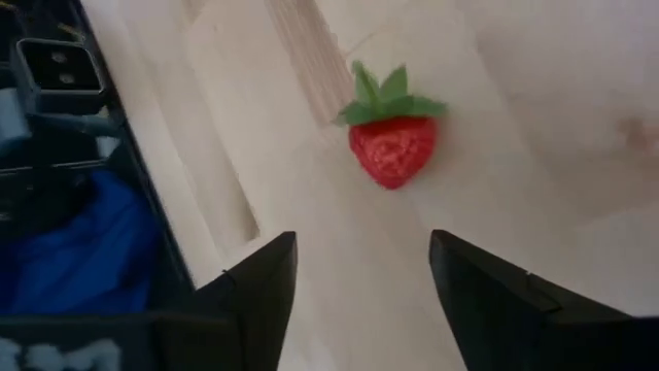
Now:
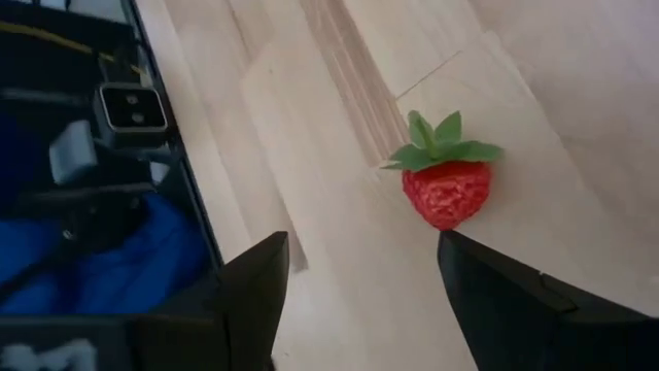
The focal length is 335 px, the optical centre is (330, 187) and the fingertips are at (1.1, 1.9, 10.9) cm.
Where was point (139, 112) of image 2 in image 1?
[68, 73]
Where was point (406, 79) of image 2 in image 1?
[354, 35]
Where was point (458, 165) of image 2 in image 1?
[403, 120]
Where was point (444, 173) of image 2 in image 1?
[389, 128]
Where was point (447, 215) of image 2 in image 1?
[392, 172]
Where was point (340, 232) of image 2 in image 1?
[291, 197]
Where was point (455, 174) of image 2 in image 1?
[400, 129]
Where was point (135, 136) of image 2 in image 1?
[65, 99]
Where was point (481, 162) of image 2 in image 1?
[426, 118]
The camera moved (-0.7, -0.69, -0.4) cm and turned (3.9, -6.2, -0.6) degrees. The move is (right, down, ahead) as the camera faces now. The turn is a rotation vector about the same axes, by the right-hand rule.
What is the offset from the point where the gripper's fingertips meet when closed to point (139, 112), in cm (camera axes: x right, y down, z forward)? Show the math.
In image 1: (68, 73)
Lens distortion: small
With the camera's turn undone = (68, 73) rotated by (-3.9, 6.2, 0.6) degrees = (127, 103)
Shift in x = 127 - 139 = -12 px
Pixels from centre = 127 - 330 = -203 px
Depth = (focal length * move right - pixels from centre * move ahead) / shift = (335 * (-0.7) - (-203) * (-0.4)) / (-12) = (-234.5 - 81.2) / (-12) = -315.7 / (-12) = 26.3 cm
Right of the camera: about -15.2 cm
Down from the camera: about -5.9 cm
Offset = (right, down, depth) - fingertips = (-15.2, -5.9, 26.3) - (1.1, 1.9, 10.9) = (-16.3, -7.8, 15.4) cm
Would the fingertips close on that exact spot? no
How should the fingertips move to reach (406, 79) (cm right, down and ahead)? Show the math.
In image 1: (354, 35)
Lens distortion: small
With the camera's turn undone = (354, 35) rotated by (-3.9, 6.2, 0.6) degrees = (391, 60)
Shift in y = 60 - 79 = -19 px
Pixels from centre = 60 - 187 = -127 px
Depth = (focal length * move down - pixels from centre * move ahead) / shift = (335 * (-0.69) - (-127) * (-0.4)) / (-19) = (-231.15 - 50.8) / (-19) = -281.95 / (-19) = 14.8 cm
Right of the camera = (x - centre x) * depth / focal length = (406 - 330) * 14.8 / 335 = 3.4 cm
Down from the camera = (y - centre y) * depth / focal length = (79 - 187) * 14.8 / 335 = -4.8 cm
Offset = (right, down, depth) - fingertips = (3.4, -4.8, 14.8) - (1.1, 1.9, 10.9) = (2.3, -6.7, 3.9) cm
Would the fingertips close on that exact spot? no
